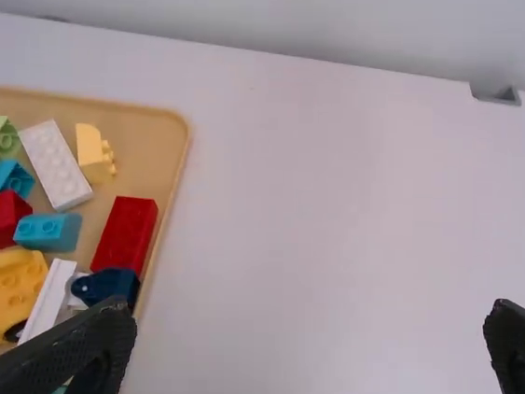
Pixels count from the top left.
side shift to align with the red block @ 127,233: 0.14 meters left
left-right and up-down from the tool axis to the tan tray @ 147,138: 0.16 meters left; 0.04 meters down
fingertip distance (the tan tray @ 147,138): 0.32 meters
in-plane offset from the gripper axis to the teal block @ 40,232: 0.20 meters left; 0.08 meters down
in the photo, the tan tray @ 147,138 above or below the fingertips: above
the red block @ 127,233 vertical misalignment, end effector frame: 0.09 meters down
